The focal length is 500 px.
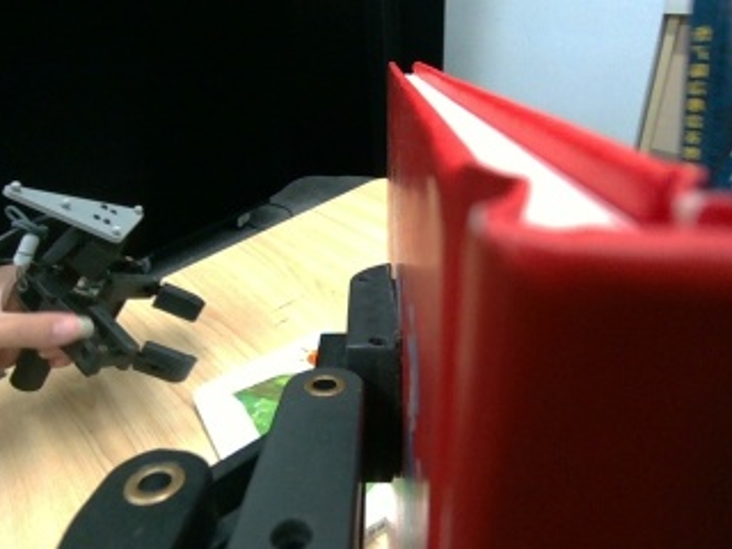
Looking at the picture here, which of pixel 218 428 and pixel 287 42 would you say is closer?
pixel 218 428

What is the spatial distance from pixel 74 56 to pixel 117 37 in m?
0.113

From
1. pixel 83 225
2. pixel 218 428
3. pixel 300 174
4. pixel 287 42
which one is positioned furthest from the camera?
pixel 300 174

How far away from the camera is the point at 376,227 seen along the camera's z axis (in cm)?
61.3

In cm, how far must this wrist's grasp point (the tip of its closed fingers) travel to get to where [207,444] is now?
31.1

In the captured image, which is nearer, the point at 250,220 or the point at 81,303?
the point at 81,303

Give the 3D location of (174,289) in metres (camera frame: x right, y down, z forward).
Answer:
(-0.166, 0.013, 0.436)

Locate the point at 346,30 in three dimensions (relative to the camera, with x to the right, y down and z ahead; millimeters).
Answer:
(-61, -769, 1563)

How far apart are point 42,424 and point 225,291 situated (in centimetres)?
19.7

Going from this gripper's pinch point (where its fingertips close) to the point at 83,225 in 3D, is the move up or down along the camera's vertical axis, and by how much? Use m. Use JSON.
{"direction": "up", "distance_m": 0.039}

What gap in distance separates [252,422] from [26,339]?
0.159m

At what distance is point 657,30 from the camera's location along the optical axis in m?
1.258

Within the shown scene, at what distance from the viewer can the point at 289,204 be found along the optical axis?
6.645ft

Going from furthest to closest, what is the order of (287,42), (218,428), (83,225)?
(287,42) → (218,428) → (83,225)

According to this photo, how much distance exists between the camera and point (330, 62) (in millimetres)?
1647

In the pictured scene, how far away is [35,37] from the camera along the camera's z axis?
111.6cm

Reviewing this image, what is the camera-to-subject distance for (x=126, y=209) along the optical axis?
37.6 cm

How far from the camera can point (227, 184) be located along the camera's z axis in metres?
1.674

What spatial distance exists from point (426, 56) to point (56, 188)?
43.68 inches

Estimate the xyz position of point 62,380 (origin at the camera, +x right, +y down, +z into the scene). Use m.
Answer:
(-0.266, 0.093, 0.439)

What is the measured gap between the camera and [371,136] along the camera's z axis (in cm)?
173.1

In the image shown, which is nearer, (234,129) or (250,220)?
(234,129)

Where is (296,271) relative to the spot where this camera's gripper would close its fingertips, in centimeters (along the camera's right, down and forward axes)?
(-8.7, -1.0, 43.6)

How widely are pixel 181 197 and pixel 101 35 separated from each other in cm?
50.7

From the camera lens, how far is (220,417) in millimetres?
379

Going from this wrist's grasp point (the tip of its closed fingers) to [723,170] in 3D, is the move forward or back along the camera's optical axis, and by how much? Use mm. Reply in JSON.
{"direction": "forward", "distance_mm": 48}

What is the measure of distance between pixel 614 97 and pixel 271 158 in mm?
1100
